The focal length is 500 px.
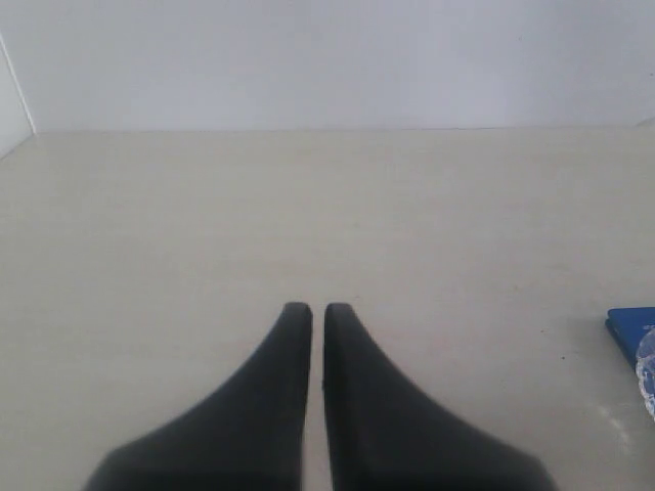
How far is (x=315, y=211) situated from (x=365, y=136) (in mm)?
186

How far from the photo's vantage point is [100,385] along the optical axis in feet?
1.074

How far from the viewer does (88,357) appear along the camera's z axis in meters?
0.347

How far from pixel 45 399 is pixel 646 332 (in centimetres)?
38.9

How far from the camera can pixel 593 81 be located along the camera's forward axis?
60.9 cm

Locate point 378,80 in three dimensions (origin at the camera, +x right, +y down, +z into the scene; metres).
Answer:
(0.064, -0.173, 0.613)

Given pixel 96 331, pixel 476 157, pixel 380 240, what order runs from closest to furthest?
pixel 96 331 → pixel 380 240 → pixel 476 157

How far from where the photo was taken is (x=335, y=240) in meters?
0.452

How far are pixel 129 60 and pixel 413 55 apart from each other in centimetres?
33.8

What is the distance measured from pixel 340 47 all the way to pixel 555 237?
1.050 ft

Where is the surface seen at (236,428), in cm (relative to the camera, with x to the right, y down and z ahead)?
(-1.1, 2.6, 6.3)

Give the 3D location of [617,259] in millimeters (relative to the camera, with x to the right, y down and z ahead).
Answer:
(241, 30, 420)

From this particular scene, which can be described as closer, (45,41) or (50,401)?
(50,401)

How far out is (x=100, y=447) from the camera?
11.45 inches

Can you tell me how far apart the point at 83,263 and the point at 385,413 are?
42.5cm

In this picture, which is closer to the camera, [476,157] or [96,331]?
[96,331]

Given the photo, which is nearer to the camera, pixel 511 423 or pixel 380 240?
pixel 511 423

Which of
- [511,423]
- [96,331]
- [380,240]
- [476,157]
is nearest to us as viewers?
[511,423]

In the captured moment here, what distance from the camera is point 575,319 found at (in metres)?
0.365

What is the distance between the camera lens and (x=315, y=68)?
0.606m

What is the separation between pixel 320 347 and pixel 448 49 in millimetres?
557

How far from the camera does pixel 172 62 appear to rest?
607 millimetres

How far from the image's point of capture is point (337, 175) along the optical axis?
0.555 m
